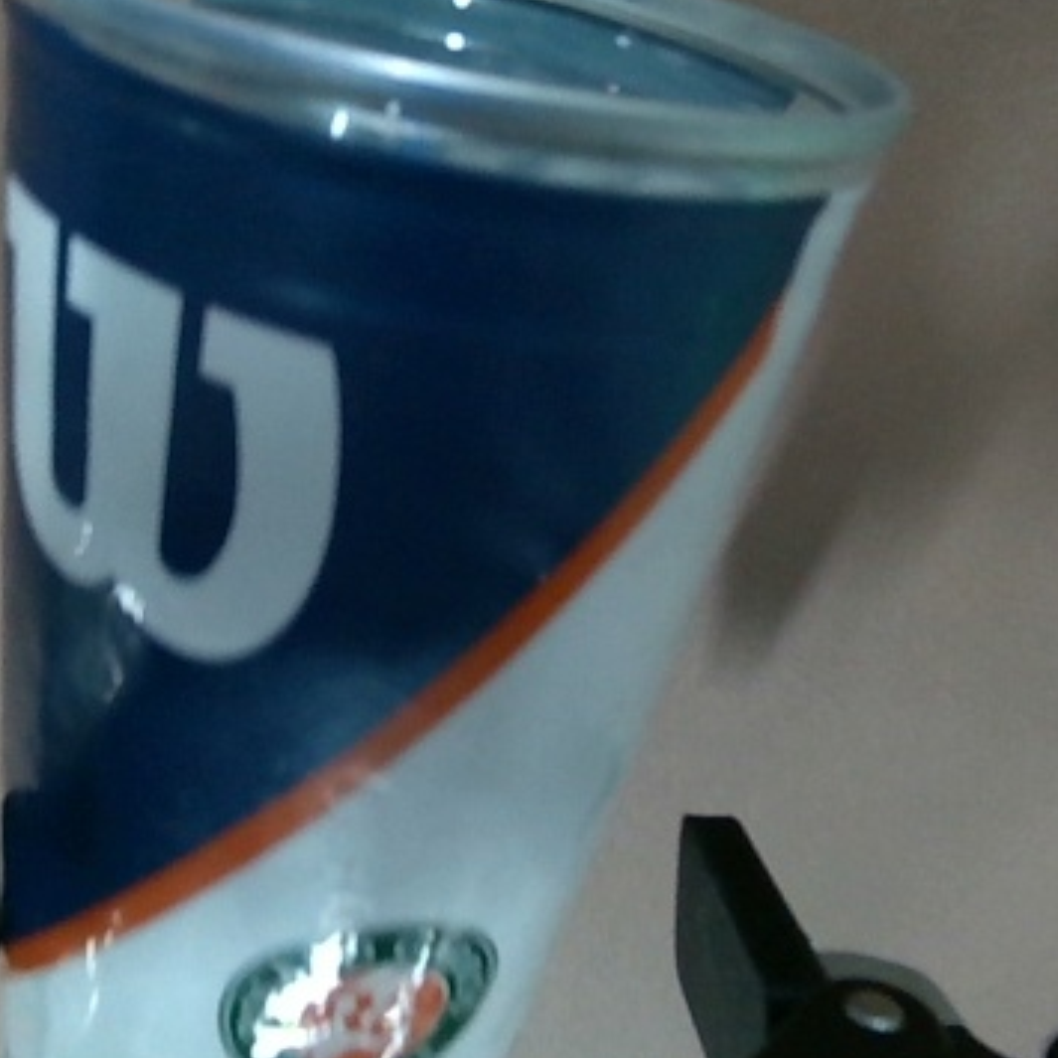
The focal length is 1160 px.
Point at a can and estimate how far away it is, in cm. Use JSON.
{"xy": [347, 615], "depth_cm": 9.7}
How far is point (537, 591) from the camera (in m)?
0.10
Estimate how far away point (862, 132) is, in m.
0.12
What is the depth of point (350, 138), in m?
0.08
